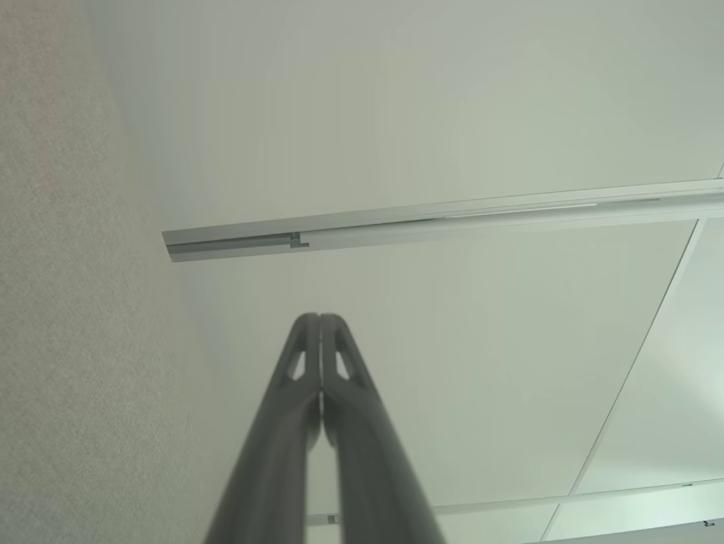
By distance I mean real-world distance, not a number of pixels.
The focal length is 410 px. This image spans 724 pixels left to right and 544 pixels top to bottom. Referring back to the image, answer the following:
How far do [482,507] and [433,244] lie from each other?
0.979m

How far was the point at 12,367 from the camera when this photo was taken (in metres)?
0.174

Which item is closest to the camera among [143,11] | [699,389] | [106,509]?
[106,509]

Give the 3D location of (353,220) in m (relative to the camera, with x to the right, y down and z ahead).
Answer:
(-0.015, -0.092, 0.754)

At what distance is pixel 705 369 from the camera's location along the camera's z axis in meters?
1.095

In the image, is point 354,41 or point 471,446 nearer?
point 354,41

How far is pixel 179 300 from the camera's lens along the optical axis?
0.415 m

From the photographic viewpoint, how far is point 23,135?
8.07 inches

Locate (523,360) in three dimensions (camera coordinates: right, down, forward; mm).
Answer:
(381, 212, 994)

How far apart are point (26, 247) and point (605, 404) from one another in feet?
4.211

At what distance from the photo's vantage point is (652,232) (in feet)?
2.788

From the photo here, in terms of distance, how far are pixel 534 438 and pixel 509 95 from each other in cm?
91.9

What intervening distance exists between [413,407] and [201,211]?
68.7 cm

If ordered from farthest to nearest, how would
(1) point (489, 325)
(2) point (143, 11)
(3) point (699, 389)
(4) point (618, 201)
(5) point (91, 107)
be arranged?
(3) point (699, 389) > (1) point (489, 325) > (4) point (618, 201) > (2) point (143, 11) > (5) point (91, 107)

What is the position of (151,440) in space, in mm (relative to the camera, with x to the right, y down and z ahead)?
(-164, 132, 303)

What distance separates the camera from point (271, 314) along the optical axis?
83.4 cm

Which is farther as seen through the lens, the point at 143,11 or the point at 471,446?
the point at 471,446

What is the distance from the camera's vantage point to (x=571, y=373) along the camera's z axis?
40.77 inches

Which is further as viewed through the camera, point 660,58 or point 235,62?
point 660,58

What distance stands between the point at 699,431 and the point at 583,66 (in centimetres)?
115.8

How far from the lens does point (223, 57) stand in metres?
0.581

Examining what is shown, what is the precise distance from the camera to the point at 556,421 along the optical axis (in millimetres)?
1132

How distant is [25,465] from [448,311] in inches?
31.20
